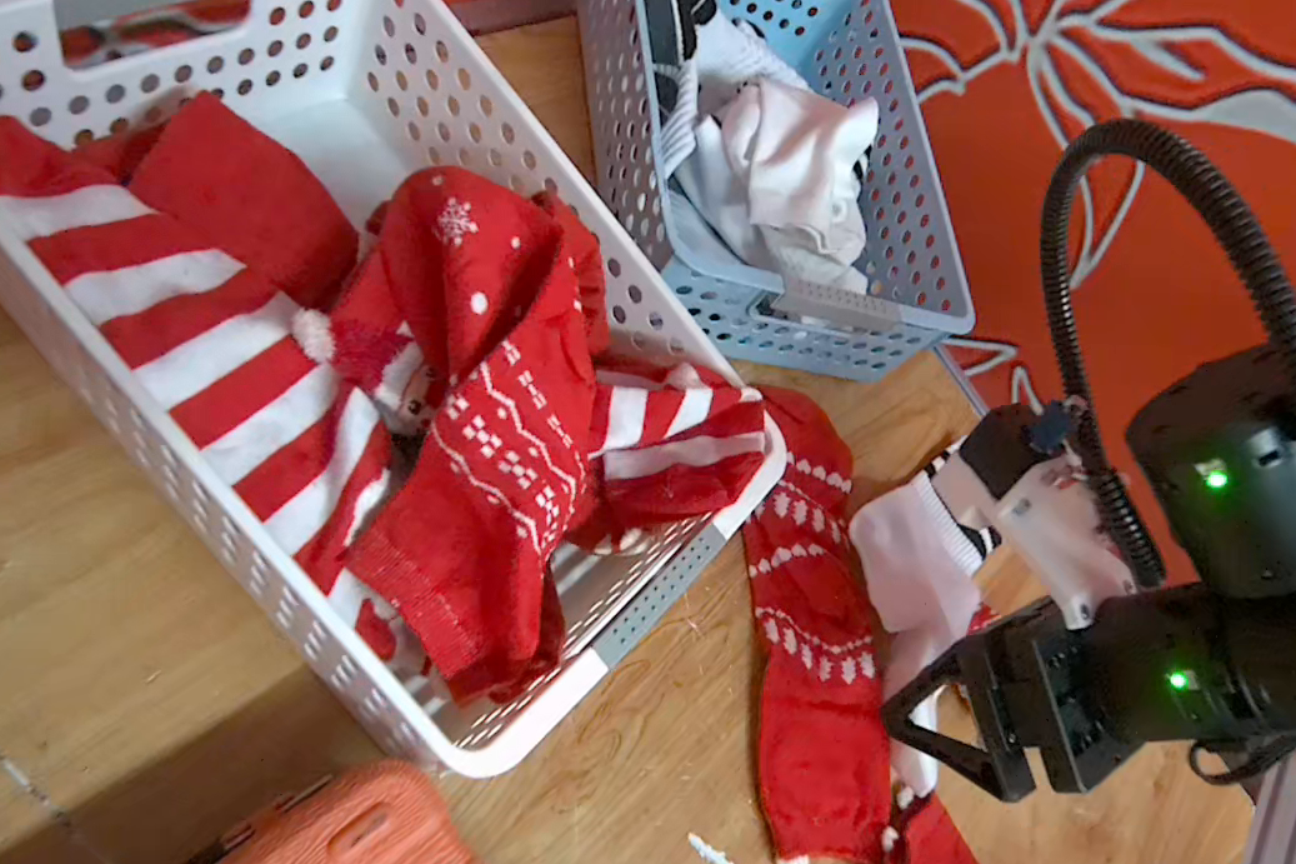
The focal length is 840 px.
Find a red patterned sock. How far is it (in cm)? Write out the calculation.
Pixel: (821, 692)
Endpoints: (801, 395), (828, 855)
Apparent size = √((828 - 801)² + (855 - 395)²) = 461 px
Physical size ≈ 25.0 cm
Depth = focal length × physical size / apparent size = 840 × 25.0 / 461 = 45.6 cm
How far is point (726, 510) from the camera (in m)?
0.358
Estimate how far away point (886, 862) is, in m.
0.422
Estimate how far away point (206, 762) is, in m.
0.306
